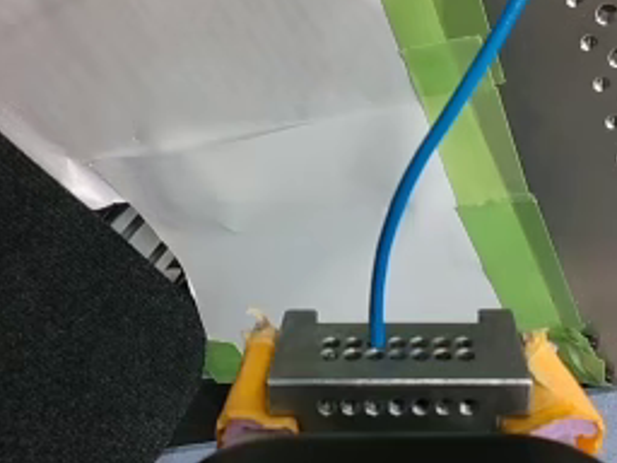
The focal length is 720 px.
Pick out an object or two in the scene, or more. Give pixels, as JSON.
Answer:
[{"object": "blue cable", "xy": [406, 186]}]

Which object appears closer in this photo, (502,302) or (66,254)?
(502,302)

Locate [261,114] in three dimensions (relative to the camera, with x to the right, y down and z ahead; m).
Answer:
(-0.026, -0.064, 0.408)

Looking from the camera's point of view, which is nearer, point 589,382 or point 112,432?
point 589,382

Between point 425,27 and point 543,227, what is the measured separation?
0.407ft

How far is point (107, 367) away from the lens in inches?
21.05

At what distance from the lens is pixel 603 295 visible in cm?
38.6

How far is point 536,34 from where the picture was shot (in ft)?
0.991

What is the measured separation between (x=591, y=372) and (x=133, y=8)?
332mm

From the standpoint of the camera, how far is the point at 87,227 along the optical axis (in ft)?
1.816

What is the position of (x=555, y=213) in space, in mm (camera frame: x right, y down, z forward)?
(126, -9, 362)

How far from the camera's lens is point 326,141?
396 millimetres

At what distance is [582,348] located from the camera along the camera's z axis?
41.6 centimetres

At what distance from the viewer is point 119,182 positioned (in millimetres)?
527

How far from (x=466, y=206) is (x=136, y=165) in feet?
0.771

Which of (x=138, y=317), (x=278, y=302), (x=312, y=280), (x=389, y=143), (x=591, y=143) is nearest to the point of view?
(x=591, y=143)

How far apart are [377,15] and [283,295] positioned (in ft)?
0.789

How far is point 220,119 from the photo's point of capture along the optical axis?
427 millimetres
